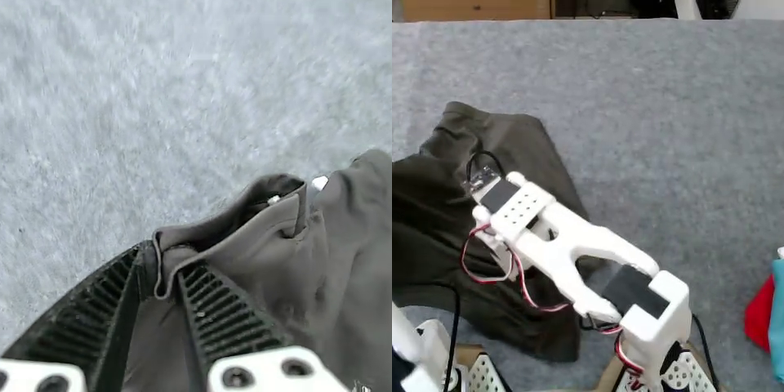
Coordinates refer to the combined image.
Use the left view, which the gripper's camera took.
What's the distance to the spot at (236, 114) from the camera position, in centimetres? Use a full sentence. The spot at (236, 114) sits 34.0 centimetres from the camera.
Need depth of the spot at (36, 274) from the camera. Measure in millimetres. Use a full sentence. The estimated depth of the spot at (36, 274) from the camera is 303 millimetres.
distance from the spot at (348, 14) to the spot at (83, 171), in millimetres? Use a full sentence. The spot at (348, 14) and the spot at (83, 171) are 292 millimetres apart.
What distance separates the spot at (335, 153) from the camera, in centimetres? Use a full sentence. In this image, the depth of the spot at (335, 153) is roughly 34.5 centimetres.
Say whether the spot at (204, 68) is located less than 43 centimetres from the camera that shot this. yes
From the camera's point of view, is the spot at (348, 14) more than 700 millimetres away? no
